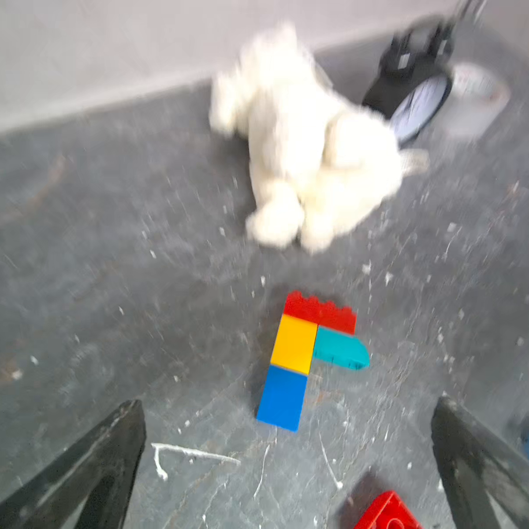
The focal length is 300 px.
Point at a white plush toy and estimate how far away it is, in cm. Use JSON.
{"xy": [327, 160], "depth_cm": 24.6}
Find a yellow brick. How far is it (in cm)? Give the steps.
Location: (298, 331)
Opposite edges: (275, 340), (313, 349)
Span in pixels = √((313 - 275)² + (349 - 340)²) = 39 px
Actual span ≈ 3.2 cm
Depth = focal length · actual span / span in pixels = 300 · 3.2 / 39 = 24.6 cm
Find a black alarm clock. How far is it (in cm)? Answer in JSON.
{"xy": [407, 94], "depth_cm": 31.4}
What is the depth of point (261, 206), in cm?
29.7
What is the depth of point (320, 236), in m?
0.302
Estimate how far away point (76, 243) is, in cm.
29.8
